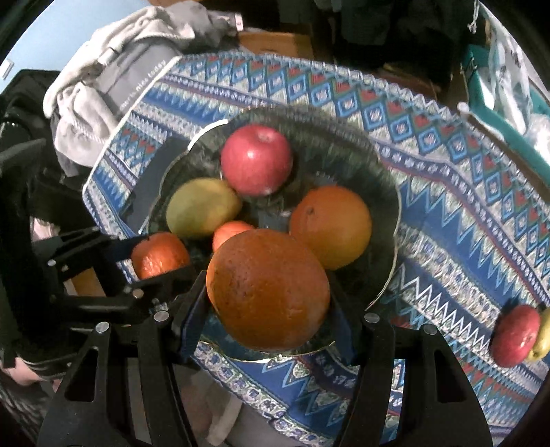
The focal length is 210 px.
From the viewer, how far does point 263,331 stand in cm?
7.4

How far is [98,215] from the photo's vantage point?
30.3cm

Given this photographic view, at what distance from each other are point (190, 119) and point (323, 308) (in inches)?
13.39

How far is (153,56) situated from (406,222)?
0.584 metres

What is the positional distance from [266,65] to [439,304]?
0.374m

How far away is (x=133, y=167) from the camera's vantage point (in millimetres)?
321

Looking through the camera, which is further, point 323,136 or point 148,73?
point 148,73

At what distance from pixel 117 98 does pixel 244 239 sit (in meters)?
0.511

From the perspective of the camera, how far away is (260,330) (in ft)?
0.243

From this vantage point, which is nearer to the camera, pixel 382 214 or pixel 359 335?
pixel 359 335

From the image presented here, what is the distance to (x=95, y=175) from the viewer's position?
349 millimetres

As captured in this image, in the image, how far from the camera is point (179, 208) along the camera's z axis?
0.195 m

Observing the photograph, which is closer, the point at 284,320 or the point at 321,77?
the point at 284,320

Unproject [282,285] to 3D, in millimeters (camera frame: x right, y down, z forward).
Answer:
(6, 23, 76)

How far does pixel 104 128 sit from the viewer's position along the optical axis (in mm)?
339

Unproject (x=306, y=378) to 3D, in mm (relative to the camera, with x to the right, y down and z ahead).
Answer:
(37, 143, 154)

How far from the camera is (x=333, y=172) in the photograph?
0.193m

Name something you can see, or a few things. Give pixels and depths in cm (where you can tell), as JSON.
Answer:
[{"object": "large orange", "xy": [268, 289], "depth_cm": 7.5}, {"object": "yellow fruit", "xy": [543, 335]}, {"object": "red apple", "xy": [514, 335]}]
